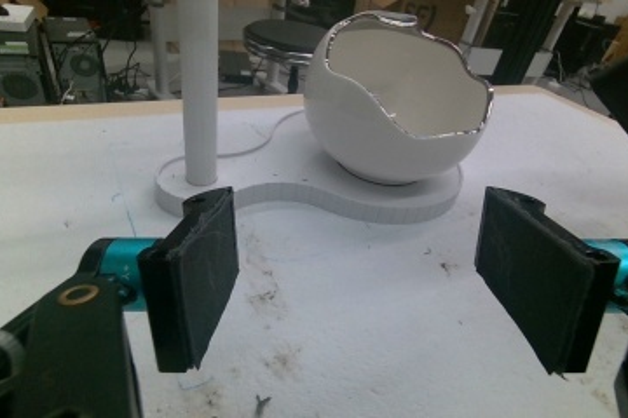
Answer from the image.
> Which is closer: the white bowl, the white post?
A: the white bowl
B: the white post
B
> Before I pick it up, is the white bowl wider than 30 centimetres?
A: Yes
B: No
B
